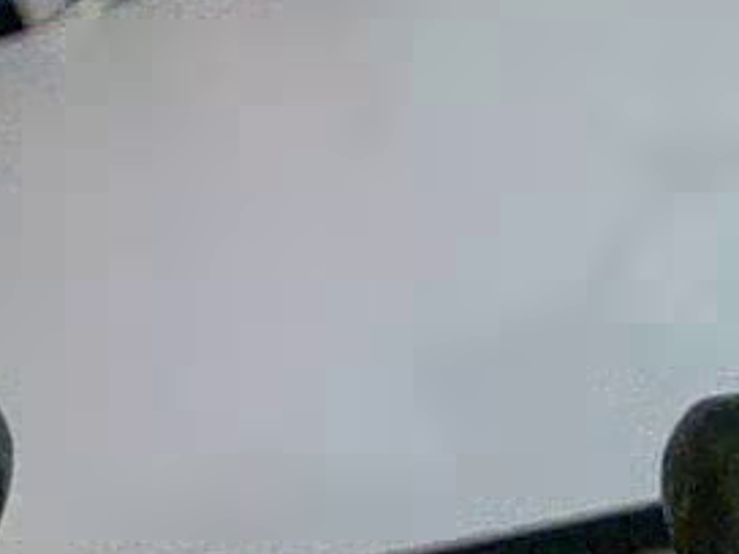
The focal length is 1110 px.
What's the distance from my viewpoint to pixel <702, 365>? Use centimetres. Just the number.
29.5
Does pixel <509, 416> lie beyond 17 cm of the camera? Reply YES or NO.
YES.
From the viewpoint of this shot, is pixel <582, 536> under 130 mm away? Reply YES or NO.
NO.
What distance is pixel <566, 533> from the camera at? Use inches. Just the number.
10.3
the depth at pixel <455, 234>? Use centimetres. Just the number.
38.7
